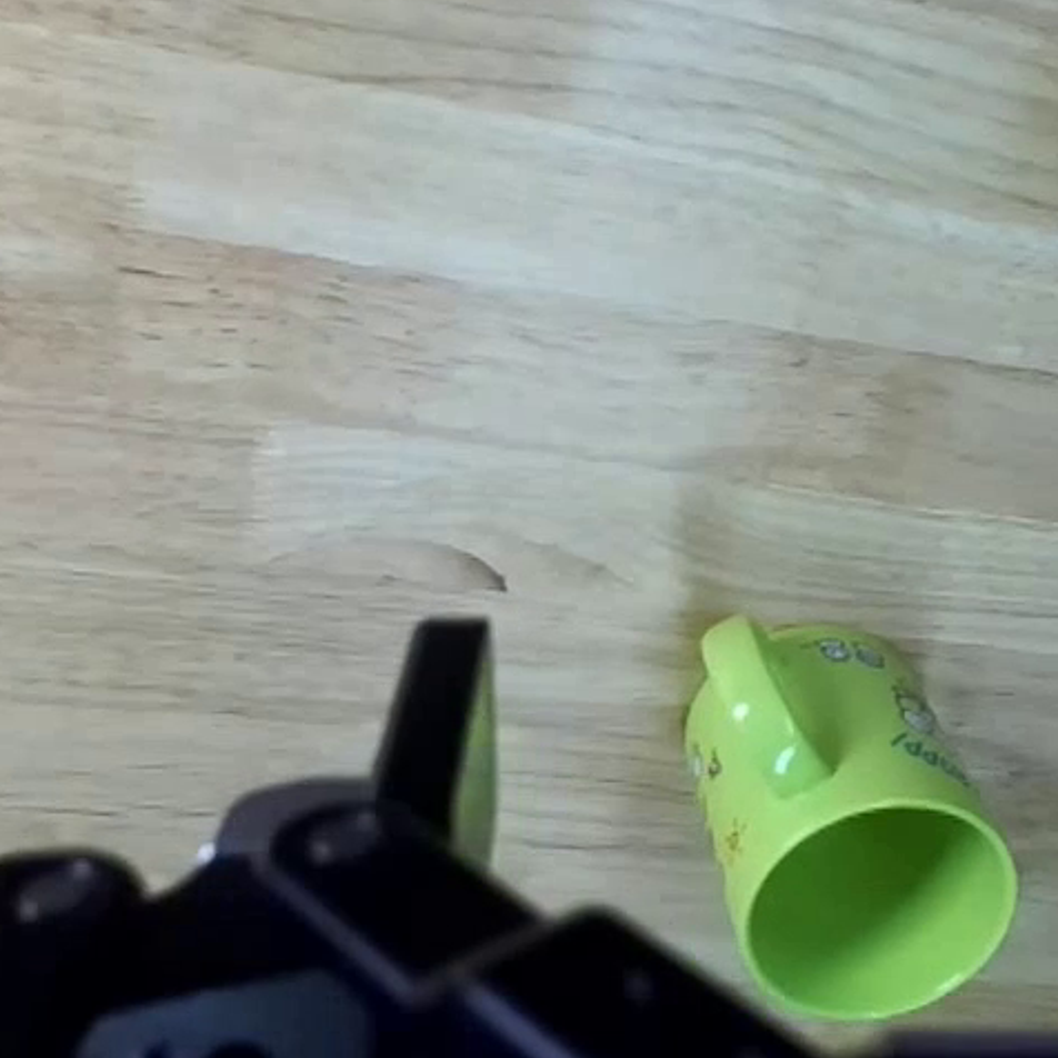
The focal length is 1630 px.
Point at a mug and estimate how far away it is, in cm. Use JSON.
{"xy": [839, 745], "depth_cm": 48.5}
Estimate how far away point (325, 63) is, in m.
0.44
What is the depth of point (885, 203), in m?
0.48
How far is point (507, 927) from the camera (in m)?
0.10
